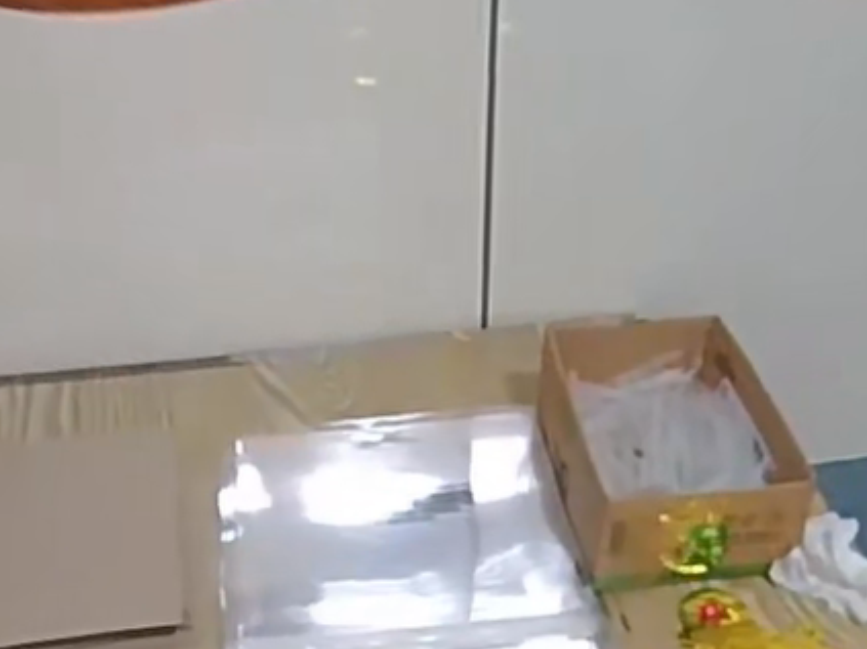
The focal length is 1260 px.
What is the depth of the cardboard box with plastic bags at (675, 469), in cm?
77.9
